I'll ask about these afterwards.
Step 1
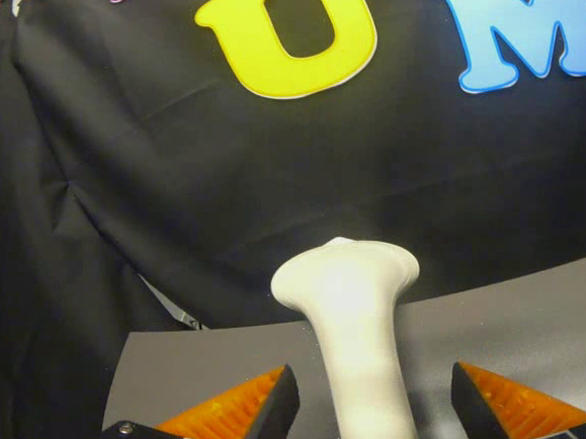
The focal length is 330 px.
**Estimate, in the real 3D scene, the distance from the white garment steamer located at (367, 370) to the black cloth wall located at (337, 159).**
21.9 inches

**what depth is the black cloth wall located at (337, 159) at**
26.0 inches

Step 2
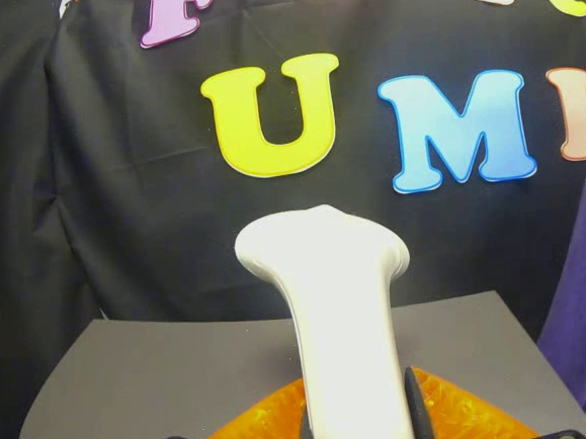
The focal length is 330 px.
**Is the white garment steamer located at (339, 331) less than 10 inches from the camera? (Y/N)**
Y

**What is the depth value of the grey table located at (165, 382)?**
10.5 inches

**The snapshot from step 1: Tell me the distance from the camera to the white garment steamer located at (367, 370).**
6.3 inches

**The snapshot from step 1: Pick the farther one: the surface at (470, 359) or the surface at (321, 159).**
the surface at (321, 159)

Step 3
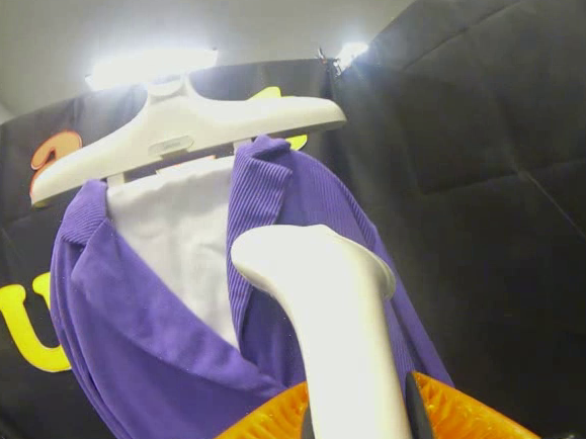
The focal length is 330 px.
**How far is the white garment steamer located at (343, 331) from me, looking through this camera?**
4.6 inches

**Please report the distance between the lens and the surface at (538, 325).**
21.7 inches

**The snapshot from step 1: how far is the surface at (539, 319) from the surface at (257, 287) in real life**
28.9 inches

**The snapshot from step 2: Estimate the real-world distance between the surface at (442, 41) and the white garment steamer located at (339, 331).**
31.7 inches

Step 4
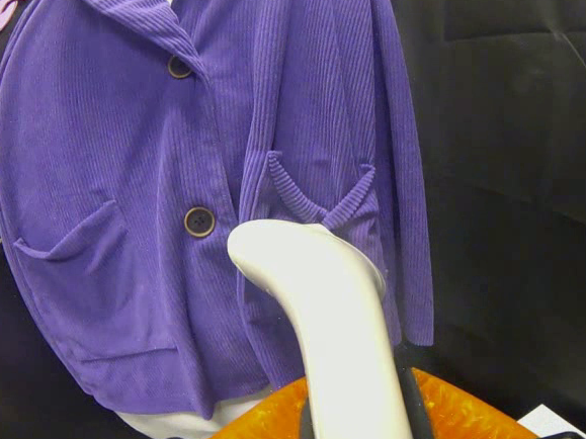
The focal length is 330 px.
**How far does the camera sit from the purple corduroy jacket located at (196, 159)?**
8.9 inches

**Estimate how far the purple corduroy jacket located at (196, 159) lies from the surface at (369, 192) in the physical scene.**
5.1 inches

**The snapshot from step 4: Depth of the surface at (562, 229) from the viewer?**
17.7 inches

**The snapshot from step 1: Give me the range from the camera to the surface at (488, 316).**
7.5 inches

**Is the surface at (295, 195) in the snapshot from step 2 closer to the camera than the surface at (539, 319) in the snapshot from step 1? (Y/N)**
N

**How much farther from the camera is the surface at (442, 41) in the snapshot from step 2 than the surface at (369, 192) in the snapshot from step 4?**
15.1 inches

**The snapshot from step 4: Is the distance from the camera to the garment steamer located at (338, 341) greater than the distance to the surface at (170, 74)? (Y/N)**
N

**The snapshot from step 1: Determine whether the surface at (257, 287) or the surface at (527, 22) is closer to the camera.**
the surface at (527, 22)

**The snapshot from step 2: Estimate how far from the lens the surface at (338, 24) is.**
26.5 inches

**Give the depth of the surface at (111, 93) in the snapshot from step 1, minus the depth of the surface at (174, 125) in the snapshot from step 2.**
-6.0 inches

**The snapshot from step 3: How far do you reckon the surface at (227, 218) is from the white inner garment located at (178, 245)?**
2.2 inches

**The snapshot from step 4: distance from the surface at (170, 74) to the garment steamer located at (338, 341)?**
8.9 inches

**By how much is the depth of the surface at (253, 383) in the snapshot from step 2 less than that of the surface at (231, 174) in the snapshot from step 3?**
2.8 inches

